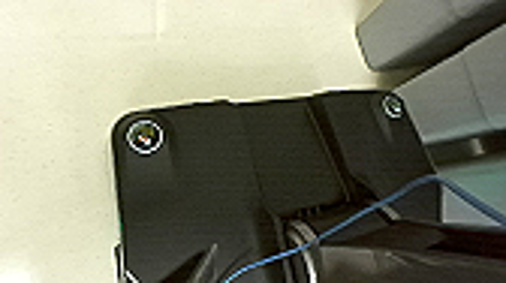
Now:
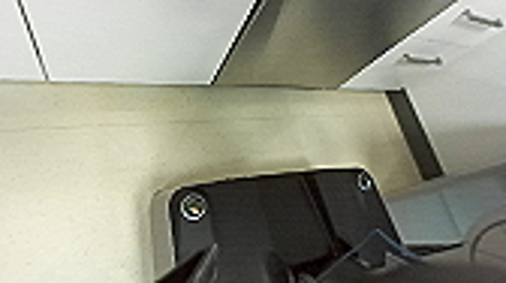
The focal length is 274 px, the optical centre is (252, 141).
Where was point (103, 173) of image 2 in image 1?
[66, 109]
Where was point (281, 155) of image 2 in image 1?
[288, 85]
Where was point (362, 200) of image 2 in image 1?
[388, 129]
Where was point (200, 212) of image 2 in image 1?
[154, 143]
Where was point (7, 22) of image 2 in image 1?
out of view
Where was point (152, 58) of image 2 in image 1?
out of view
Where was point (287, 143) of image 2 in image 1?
[296, 70]
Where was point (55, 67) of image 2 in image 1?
out of view
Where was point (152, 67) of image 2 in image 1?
out of view
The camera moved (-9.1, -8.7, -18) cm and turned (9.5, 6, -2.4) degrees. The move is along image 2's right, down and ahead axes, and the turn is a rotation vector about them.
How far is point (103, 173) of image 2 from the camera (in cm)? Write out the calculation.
In image 1: (66, 109)
Lens distortion: small
With the camera's turn undone = (66, 109) rotated by (-9.5, -6, 2.4) degrees = (23, 145)
Parallax in x = 23 - 103 = -80 px
Pixels from centre = 23 - 252 = -229 px
Depth = (focal length * move right - pixels from centre * move ahead) / parallax = (274 * (-9.1) - (-229) * (-18)) / (-80) = (-2493.4 - 4122) / (-80) = -6615.4 / (-80) = 82.7 cm
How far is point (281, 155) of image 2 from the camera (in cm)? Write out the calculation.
In image 1: (288, 85)
Lens distortion: small
With the camera's turn undone = (288, 85) rotated by (-9.5, -6, 2.4) degrees = (260, 132)
Parallax in y = 132 - 155 = -23 px
Pixels from centre = 132 - 141 = -9 px
Depth = (focal length * move down - pixels from centre * move ahead) / parallax = (274 * (-8.7) - (-9) * (-18)) / (-23) = (-2383.8 - 162) / (-23) = -2545.8 / (-23) = 110.7 cm
